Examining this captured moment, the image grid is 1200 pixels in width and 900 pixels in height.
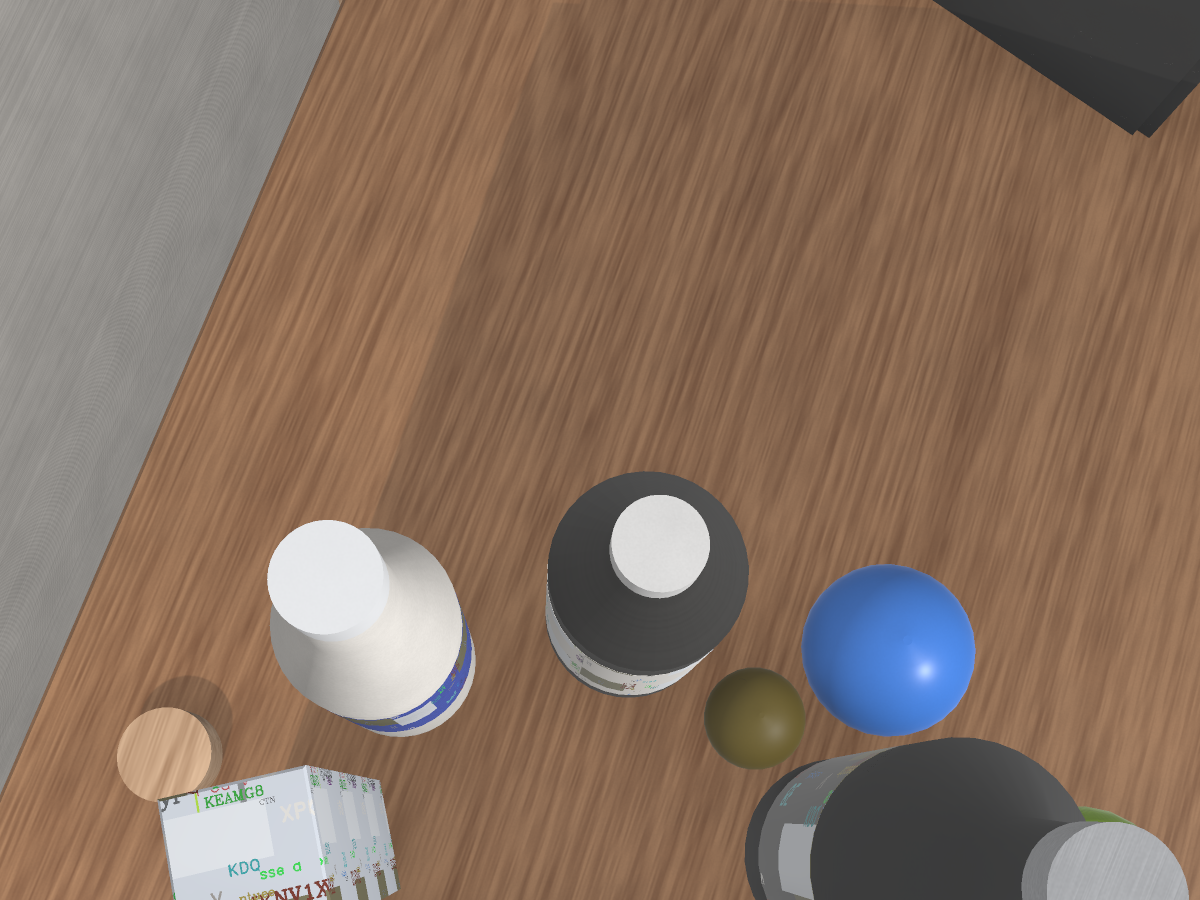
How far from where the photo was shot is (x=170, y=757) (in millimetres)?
587

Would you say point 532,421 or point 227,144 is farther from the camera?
point 227,144

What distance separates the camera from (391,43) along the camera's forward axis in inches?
26.94

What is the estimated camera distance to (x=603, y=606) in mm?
490

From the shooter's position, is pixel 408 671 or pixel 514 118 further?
pixel 514 118

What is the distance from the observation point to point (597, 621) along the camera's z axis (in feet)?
1.627

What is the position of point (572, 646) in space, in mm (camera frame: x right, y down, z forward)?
(-10, 68, 531)

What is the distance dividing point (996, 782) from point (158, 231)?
1004 mm

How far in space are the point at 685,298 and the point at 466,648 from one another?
0.200 metres

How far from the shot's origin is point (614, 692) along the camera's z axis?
0.602 metres

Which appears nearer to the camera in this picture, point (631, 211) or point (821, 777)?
point (821, 777)

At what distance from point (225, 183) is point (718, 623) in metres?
0.992

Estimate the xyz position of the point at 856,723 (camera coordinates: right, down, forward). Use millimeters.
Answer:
(98, 104, 582)

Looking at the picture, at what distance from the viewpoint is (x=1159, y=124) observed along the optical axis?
67.6 cm

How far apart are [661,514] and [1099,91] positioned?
1.128 feet

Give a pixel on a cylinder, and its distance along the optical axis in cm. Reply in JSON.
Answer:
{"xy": [169, 754], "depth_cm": 58.7}

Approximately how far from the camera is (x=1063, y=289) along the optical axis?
67.0 cm

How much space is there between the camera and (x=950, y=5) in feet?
2.279
